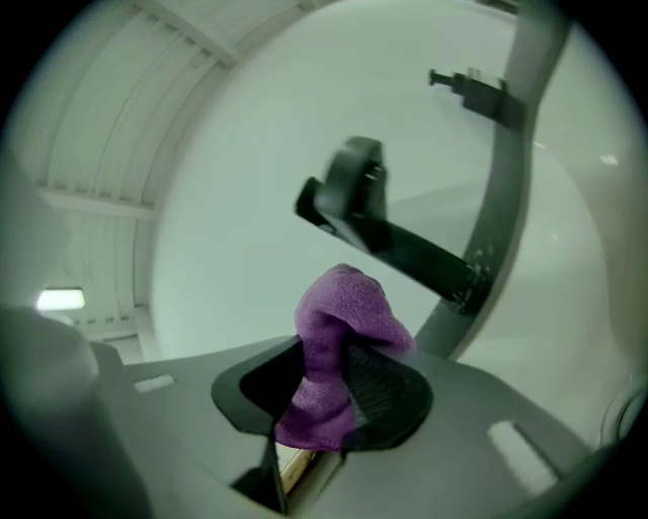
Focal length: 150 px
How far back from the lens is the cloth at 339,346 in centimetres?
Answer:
The camera's distance to the cloth at 339,346 comes out to 9.4 cm.
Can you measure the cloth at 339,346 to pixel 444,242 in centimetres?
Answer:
The real-world distance between the cloth at 339,346 and pixel 444,242 is approximately 20.4 cm.
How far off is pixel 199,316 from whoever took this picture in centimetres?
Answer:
The estimated depth of pixel 199,316 from the camera is 44.8 cm.
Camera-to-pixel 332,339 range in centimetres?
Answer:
The scene depth at pixel 332,339 is 9.4 cm.
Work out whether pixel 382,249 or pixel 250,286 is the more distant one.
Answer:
In this photo, of pixel 382,249 and pixel 250,286, the more distant one is pixel 250,286.
